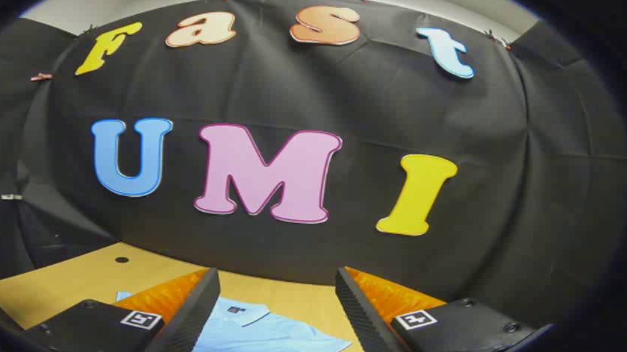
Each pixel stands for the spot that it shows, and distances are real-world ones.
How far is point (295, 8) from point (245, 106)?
37.5 cm

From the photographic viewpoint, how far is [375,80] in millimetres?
582

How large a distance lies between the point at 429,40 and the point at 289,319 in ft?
3.421

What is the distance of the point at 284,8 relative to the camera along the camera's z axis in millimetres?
532

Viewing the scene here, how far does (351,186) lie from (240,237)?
0.364 m

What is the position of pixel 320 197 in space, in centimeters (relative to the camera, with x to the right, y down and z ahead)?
(2.0, 6.5, 63.8)

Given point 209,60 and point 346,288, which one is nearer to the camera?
point 346,288

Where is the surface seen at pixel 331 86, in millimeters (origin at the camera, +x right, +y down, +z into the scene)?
(54, -265, 584)

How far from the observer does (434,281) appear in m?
0.748

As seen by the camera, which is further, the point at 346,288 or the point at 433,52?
the point at 433,52

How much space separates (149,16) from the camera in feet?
1.631

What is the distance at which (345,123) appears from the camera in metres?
0.604

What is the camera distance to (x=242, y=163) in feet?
1.987

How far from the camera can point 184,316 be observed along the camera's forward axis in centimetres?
7.4

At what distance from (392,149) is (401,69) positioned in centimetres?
25.9

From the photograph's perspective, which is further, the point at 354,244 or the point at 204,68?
the point at 354,244

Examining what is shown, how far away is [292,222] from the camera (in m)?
0.658

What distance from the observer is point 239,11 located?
1.738 ft

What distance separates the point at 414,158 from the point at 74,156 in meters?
1.091

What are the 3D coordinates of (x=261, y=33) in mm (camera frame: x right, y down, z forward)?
(-127, -455, 545)

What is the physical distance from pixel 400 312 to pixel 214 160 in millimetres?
609
